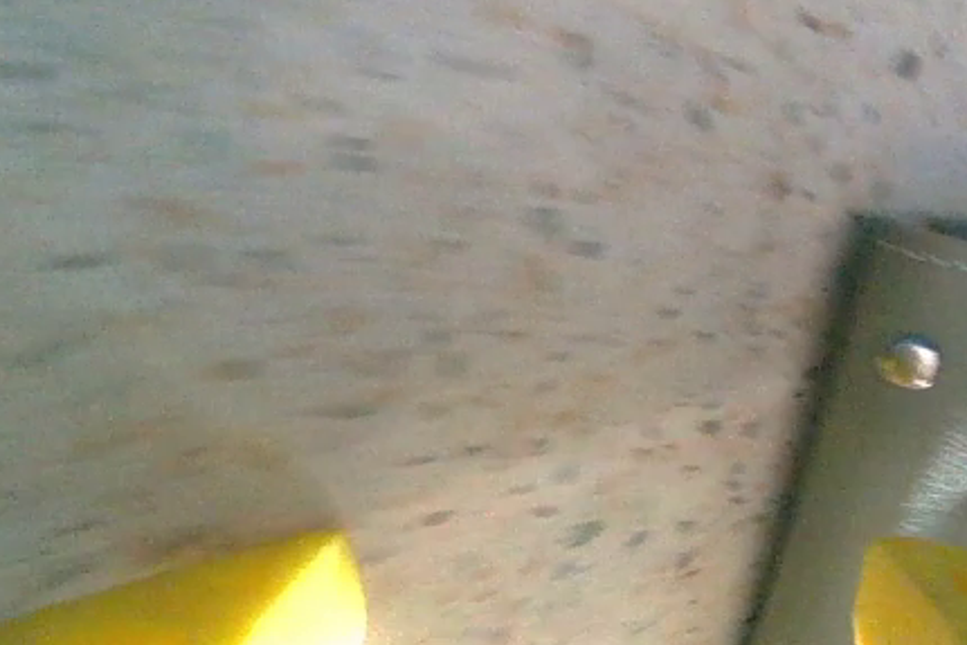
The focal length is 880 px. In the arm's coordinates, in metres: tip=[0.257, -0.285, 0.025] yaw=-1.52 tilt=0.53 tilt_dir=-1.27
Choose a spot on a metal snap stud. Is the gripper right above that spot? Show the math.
Metal snap stud: pixel (909, 365)
Where the gripper would land: (544, 504)
Offset right in the image ~ 0.043 m
Offset up in the image ~ 0.015 m
Image right, in the arm's axes = (cos(yaw), sin(yaw)) = (cos(-1.52), sin(-1.52)) = (0.051, -0.999)
Image up, in the arm's axes = (-sin(yaw), cos(yaw)) = (0.999, 0.051)
Move = offset right * image right + offset up * image up = 0.043 * (0.051, -0.999) + 0.015 * (0.999, 0.051) = (0.017, -0.042) m
New position = tip + move = (0.257, -0.285) + (0.017, -0.042) = (0.274, -0.327) m
Length of the move = sqrt(0.017**2 + (-0.042)**2) = 0.045 m
Lined up (within 0.02 m)? 0.045 >= 0.02, so no
